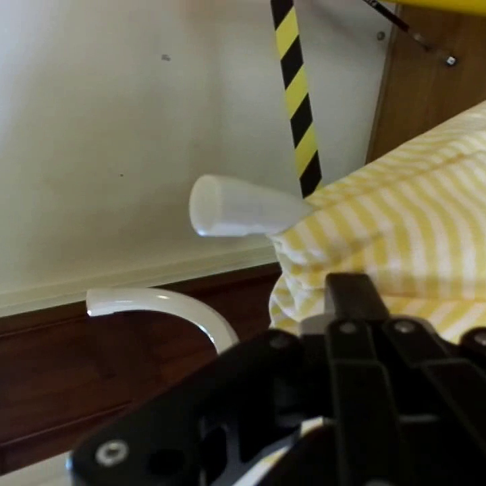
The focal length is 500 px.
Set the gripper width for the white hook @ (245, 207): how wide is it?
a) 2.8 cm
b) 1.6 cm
b
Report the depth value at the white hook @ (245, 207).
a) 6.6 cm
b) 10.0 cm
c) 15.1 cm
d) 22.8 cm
c
